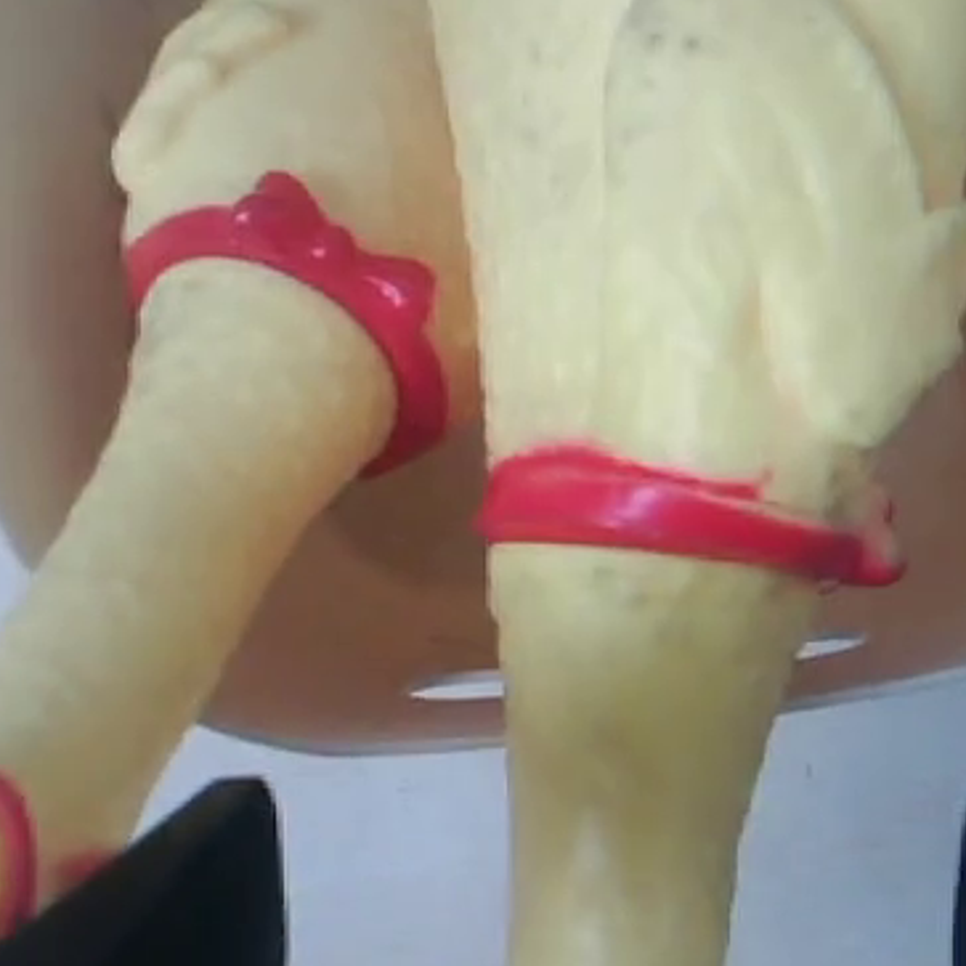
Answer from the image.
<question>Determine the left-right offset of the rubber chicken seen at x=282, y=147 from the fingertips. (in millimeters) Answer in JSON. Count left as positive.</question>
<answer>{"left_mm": 49}</answer>
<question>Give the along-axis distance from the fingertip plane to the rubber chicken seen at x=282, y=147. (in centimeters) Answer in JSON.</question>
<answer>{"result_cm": 9.3}</answer>
